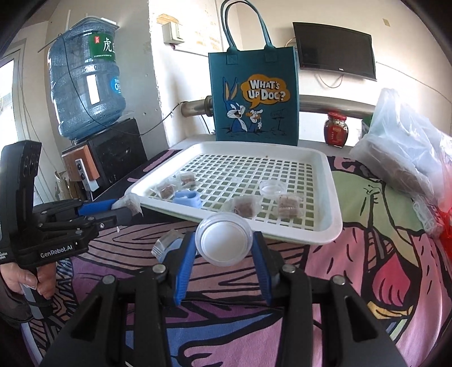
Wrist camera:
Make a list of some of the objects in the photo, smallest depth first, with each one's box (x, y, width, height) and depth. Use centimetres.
clear plastic bag: [274, 194, 30, 25]; 19.7 cm
clear plastic bag: [221, 195, 41, 23]; 20.5 cm
blue plastic ring: [173, 190, 29, 18]; 24.6 cm
clear plastic bag: [175, 171, 25, 19]; 28.3 cm
white plastic tray: [127, 142, 215, 103]; 33.6 cm
red glass jar: [324, 112, 25, 36]; 41.7 cm
teal tote bag: [209, 0, 90, 146]; 44.0 cm

